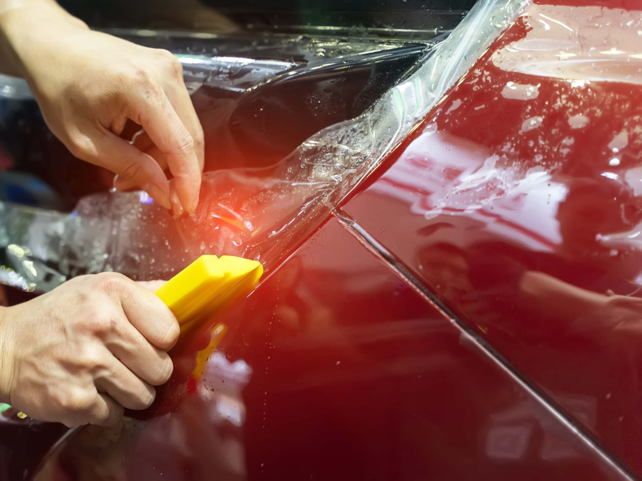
Looking through the camera, the yellow plastic scraper seen at (209, 285) is about 26.7 inches away.
